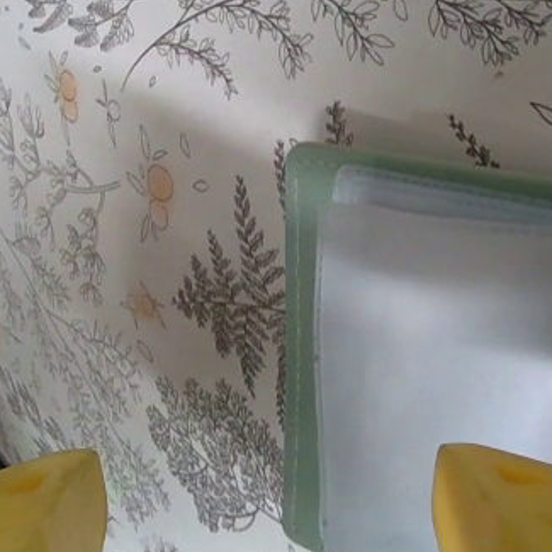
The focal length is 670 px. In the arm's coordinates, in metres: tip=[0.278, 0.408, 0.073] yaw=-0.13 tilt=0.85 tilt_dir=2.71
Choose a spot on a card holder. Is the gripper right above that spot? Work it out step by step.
Card holder: at (301, 326)
Going straight down, the gripper lands at: (445, 378)
Error right in the image ~ -0.039 m
Error up in the image ~ -0.001 m
Image right, in the arm's axes = (cos(yaw), sin(yaw)) = (cos(-0.13), sin(-0.13)) = (0.992, -0.130)
Image up, in the arm's axes = (-sin(yaw), cos(yaw)) = (0.130, 0.992)
Move = error right * image right + error up * image up = -0.039 * (0.992, -0.130) + (-0.001) * (0.130, 0.992) = (-0.039, 0.004) m
New position = tip + move = (0.278, 0.408) + (-0.039, 0.004) = (0.239, 0.412) m
Length of the move = sqrt((-0.039)**2 + 0.004**2) = 0.039 m
Lined up (within 0.02 m)? 0.039 >= 0.02, so no
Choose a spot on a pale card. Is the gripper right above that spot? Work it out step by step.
Pale card: at (478, 343)
Going straight down, the gripper lands at: (445, 378)
Error right in the image ~ 0.006 m
Error up in the image ~ 0.009 m
Image right, in the arm's axes = (cos(yaw), sin(yaw)) = (cos(-0.13), sin(-0.13)) = (0.992, -0.130)
Image up, in the arm's axes = (-sin(yaw), cos(yaw)) = (0.130, 0.992)
Move = error right * image right + error up * image up = 0.006 * (0.992, -0.130) + 0.009 * (0.130, 0.992) = (0.007, 0.008) m
New position = tip + move = (0.278, 0.408) + (0.007, 0.008) = (0.285, 0.416) m
Length of the move = sqrt(0.007**2 + 0.008**2) = 0.011 m
Lined up (within 0.02 m)? 0.011 < 0.02, so yes
